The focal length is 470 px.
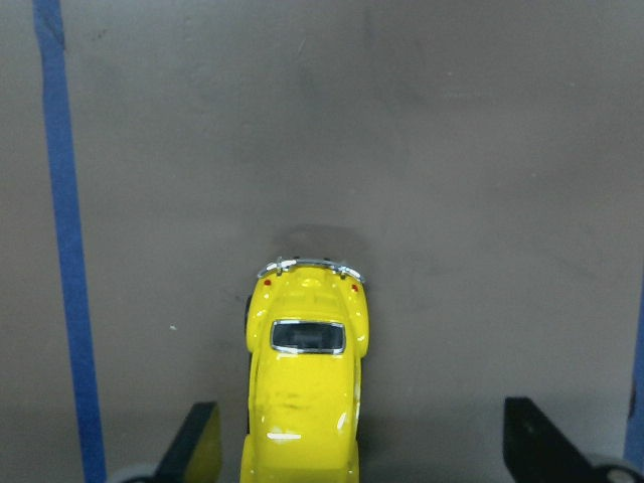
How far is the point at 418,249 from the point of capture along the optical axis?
0.19 m

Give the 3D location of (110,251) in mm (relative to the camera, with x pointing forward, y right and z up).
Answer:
(191, -87, -4)

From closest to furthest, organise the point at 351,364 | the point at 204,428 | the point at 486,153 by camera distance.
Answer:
the point at 204,428
the point at 351,364
the point at 486,153

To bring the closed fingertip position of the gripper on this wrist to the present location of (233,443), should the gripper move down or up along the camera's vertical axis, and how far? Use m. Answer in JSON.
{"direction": "down", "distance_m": 0.031}

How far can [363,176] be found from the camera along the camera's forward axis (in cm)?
18.7

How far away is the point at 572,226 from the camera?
19.1cm

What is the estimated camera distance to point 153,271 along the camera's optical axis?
192mm

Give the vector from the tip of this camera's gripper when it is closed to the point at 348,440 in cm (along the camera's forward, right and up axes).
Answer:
(0.0, -0.3, -1.0)

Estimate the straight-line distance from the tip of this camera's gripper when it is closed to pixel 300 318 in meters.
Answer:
0.04

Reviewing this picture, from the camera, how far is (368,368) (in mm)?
200

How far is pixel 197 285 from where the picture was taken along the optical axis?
194mm

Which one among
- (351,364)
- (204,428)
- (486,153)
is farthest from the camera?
(486,153)

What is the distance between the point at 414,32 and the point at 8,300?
0.20m

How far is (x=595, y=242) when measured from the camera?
19.2cm

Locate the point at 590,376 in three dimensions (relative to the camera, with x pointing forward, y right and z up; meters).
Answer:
(0.202, 0.115, -0.059)

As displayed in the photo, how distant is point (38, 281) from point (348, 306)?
12.8 cm

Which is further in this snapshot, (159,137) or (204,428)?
(159,137)

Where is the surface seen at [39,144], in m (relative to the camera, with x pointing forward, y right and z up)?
(0.183, -0.112, 0.038)

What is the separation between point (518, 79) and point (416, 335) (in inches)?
4.34

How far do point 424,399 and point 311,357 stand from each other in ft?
0.23

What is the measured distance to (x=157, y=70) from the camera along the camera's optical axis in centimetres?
17.9

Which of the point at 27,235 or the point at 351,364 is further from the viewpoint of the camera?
the point at 27,235

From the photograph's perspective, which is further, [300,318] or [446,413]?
[446,413]

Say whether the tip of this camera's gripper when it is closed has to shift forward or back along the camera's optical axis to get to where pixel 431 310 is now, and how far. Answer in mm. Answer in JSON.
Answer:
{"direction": "forward", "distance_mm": 36}

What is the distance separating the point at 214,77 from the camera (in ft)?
0.59

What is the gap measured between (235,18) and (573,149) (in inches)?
5.55

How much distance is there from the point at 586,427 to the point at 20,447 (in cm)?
25.0
